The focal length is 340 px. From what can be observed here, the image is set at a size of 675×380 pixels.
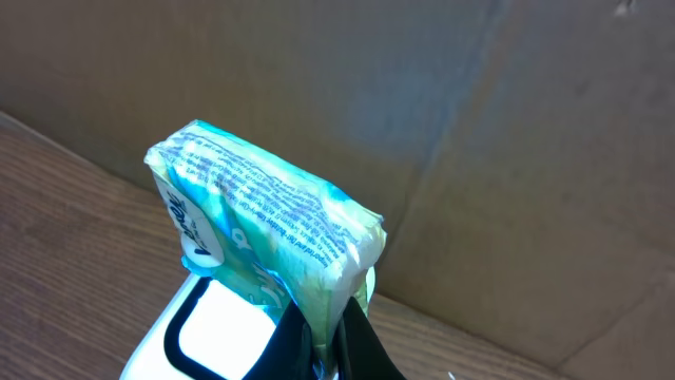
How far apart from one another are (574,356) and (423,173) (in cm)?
18.0

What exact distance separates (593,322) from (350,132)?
205mm

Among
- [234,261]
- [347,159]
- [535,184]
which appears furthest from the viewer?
[347,159]

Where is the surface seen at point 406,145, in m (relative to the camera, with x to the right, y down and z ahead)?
(0.043, -0.026, 0.206)

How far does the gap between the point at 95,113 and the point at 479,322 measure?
371mm

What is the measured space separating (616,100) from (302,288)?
17.0 cm

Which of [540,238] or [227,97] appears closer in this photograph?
[540,238]

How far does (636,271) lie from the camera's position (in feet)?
0.644

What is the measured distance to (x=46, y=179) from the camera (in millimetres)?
298

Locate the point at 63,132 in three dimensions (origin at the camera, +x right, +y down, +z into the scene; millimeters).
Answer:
(-274, -57, 342)

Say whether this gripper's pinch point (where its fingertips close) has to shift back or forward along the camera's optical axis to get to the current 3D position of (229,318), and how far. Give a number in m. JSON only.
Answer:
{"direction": "forward", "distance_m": 0.064}

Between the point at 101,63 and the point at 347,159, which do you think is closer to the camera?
the point at 347,159

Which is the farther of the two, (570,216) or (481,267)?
(481,267)

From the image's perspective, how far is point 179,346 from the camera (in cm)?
15.0

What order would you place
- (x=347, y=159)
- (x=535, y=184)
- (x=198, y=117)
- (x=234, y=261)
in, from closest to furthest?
1. (x=234, y=261)
2. (x=535, y=184)
3. (x=347, y=159)
4. (x=198, y=117)

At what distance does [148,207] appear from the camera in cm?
29.2

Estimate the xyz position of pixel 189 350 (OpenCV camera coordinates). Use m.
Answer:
(-0.064, 0.071, 0.149)

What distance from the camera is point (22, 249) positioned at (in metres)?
0.244

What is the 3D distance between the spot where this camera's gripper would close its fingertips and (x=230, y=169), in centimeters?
4.8

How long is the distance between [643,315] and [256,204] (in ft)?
0.843

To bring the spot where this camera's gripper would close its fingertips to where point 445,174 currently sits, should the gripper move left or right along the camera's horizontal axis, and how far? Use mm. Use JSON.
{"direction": "right", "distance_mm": 67}

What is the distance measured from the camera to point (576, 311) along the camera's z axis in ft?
0.742

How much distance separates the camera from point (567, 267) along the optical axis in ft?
0.692

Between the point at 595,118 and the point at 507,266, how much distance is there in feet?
0.351

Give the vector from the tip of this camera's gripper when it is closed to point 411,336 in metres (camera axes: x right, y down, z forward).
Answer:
(0.055, 0.070, 0.147)

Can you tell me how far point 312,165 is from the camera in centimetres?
24.1

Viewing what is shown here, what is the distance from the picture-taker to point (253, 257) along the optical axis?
0.290 ft
